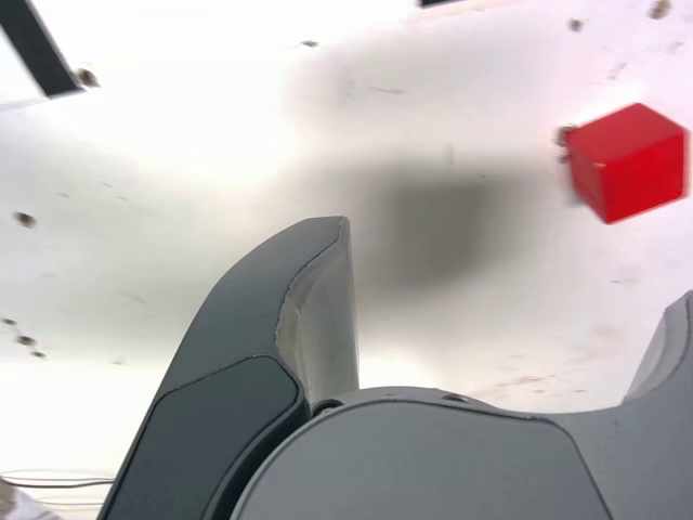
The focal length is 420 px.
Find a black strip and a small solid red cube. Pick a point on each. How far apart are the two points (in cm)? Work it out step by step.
Black strip: pixel (20, 22), depth ≈ 19.0 cm
Small solid red cube: pixel (626, 156), depth ≈ 19.8 cm
Difference in the image plane ≈ 28.6 cm
Depth difference = 19.8 - 19.0 = 0.8 cm
Distance = sqrt(difference in the image plane^2 + depth difference^2) = sqrt(28.6^2 + 0.8^2) = 28.6 cm
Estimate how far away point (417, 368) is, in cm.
35.4
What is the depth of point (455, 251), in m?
0.280
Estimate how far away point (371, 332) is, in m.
0.325
